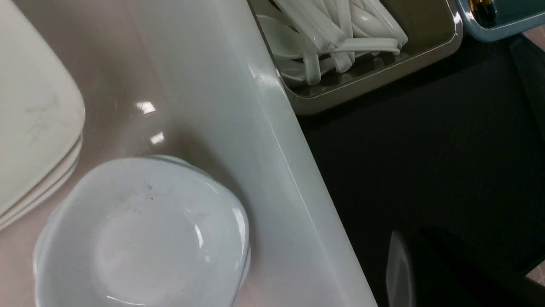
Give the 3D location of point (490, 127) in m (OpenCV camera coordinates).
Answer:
(0.283, -0.041, 0.505)

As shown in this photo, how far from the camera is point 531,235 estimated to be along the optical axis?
1.660 ft

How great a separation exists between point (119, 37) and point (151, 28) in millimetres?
44

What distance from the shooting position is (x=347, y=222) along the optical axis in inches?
15.65

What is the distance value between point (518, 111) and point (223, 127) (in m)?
0.458

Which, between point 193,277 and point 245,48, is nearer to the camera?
point 245,48

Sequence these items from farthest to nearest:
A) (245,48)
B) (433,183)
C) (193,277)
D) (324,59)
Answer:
(433,183), (324,59), (193,277), (245,48)

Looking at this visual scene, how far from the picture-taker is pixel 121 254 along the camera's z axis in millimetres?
276

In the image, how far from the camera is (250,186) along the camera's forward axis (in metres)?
0.271

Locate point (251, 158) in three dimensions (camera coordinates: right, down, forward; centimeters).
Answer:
(-1.5, 0.0, 25.2)

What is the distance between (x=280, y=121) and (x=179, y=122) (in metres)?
0.143

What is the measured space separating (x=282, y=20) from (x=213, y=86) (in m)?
0.144

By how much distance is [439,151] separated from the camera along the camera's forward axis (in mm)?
462

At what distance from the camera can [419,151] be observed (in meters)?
0.450

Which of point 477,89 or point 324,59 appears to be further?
point 477,89

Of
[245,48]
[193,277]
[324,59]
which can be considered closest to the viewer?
[245,48]

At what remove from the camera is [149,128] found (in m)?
0.329

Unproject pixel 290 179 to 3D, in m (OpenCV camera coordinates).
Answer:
(0.009, 0.012, 0.223)

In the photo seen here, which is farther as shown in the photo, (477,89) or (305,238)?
(477,89)

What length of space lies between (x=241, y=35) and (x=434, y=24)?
0.253 metres

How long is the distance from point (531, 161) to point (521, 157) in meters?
0.020

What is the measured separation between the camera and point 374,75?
32.5 cm

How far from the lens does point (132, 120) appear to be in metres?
0.325
